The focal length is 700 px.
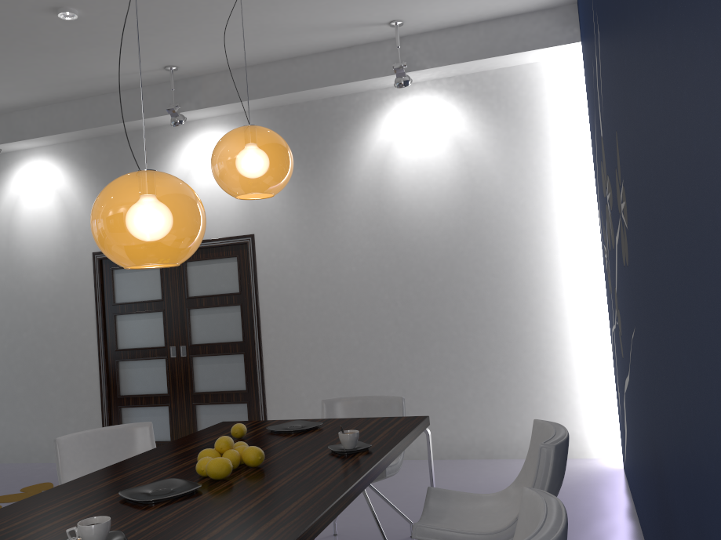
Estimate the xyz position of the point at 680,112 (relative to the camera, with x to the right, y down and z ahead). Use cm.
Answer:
(65, -32, 143)

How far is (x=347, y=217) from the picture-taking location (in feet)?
20.0

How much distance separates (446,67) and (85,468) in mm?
3962

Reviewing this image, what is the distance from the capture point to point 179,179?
2.20 m

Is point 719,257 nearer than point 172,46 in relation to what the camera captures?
Yes

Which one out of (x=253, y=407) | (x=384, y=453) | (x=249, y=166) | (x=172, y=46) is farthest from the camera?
(x=253, y=407)

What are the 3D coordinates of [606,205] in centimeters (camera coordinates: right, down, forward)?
(145, -38, 411)

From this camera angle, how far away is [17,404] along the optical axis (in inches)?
279

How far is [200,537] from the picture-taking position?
1.82 meters

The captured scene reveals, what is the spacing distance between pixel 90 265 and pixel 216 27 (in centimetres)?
292

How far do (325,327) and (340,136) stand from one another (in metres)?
1.70

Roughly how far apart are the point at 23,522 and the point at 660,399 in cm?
203

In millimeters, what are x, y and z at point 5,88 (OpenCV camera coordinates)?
(-3156, -1613, 6141)

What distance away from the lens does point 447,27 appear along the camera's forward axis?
5.55 meters

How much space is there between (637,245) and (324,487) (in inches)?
55.7

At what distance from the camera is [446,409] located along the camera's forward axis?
5822 millimetres

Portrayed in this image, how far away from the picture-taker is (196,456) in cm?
286

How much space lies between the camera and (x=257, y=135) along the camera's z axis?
2.89 metres

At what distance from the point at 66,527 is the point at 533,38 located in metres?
4.77

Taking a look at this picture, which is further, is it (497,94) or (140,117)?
(140,117)

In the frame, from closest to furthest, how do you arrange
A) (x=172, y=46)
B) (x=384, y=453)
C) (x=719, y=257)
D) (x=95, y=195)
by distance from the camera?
(x=719, y=257) → (x=384, y=453) → (x=172, y=46) → (x=95, y=195)

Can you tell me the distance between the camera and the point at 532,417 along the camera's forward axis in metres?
5.62

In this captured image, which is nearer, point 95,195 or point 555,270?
point 555,270
